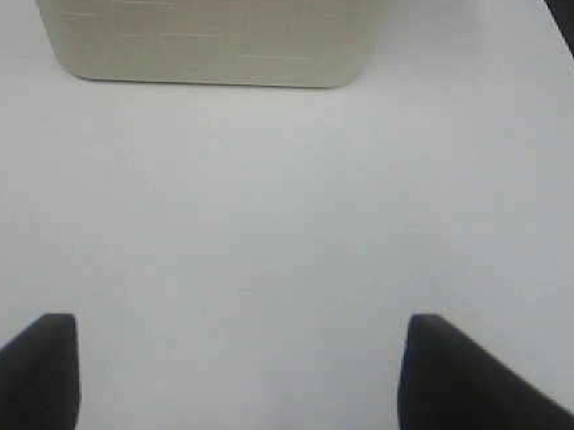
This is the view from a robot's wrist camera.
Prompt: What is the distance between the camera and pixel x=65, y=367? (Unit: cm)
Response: 10.8cm

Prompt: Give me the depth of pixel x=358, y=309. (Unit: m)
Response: 0.349m

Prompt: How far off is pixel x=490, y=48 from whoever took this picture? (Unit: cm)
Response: 45.8cm

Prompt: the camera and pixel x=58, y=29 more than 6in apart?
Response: yes

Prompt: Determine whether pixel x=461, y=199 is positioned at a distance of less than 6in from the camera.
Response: no

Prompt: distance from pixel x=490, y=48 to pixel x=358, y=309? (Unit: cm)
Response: 22.0cm

